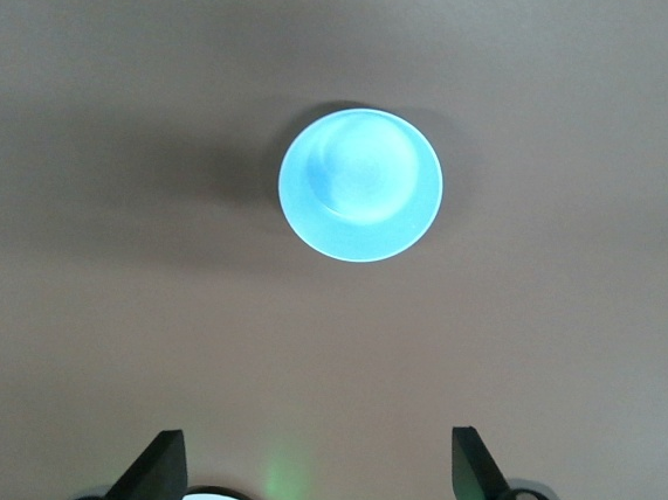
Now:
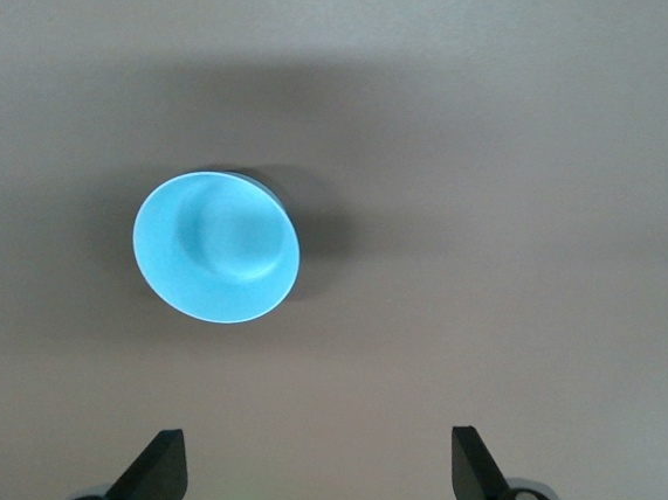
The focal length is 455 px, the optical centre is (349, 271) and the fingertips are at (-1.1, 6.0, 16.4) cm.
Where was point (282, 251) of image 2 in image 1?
[408, 197]
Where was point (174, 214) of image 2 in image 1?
[311, 147]
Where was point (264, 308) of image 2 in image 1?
[391, 251]
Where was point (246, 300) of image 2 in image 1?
[368, 241]
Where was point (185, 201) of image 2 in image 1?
[323, 135]
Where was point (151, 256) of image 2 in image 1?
[288, 185]
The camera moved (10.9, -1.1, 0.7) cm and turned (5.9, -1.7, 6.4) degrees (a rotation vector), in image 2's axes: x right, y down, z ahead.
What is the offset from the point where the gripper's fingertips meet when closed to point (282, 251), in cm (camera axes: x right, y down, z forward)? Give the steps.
Same point in image 1: (408, 197)
Lens distortion: small
With the camera's turn undone = (408, 197) rotated by (-5.9, 1.7, -6.4) degrees = (415, 237)
Disparity in x = 415 - 282 = 133 px
Pixels from centre = 415 - 349 = 66 px
Depth = (focal length × move right - pixels from centre × move ahead) / disparity = (455 × 10.9 - 66 × 0.7) / 133 = (4959.5 - 46.2) / 133 = 4913.3 / 133 = 36.9 cm
Right of the camera = (x - centre x) × depth / focal length = (282 - 349) × 36.9 / 455 = -5.4 cm
Down from the camera = (y - centre y) × depth / focal length = (251 - 271) × 36.9 / 455 = -1.6 cm
From the fingertips = (right, down, depth) - fingertips = (-5.4, -1.6, 36.9) - (-1.1, 6.0, 16.4) = (-4.3, -7.6, 20.5) cm
Is that point where the fingertips would close? no
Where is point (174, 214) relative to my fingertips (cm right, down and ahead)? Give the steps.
Same point in image 1: (311, 147)
Lens distortion: small
With the camera's turn undone = (311, 147) rotated by (-5.9, 1.7, -6.4) degrees = (315, 200)
Disparity in x = 315 - 174 = 141 px
Pixels from centre = 315 - 349 = -34 px
Depth = (focal length × move right - pixels from centre × move ahead) / disparity = (455 × 10.9 - (-34) × 0.7) / 141 = (4959.5 - (-23.8)) / 141 = 4983.3 / 141 = 35.3 cm
Right of the camera = (x - centre x) × depth / focal length = (174 - 349) × 35.3 / 455 = -13.6 cm
Down from the camera = (y - centre y) × depth / focal length = (214 - 271) × 35.3 / 455 = -4.4 cm
From the fingertips = (right, down, depth) - fingertips = (-13.6, -4.4, 35.3) - (-1.1, 6.0, 16.4) = (-12.5, -10.4, 18.9) cm
Is that point where the fingertips would close? no
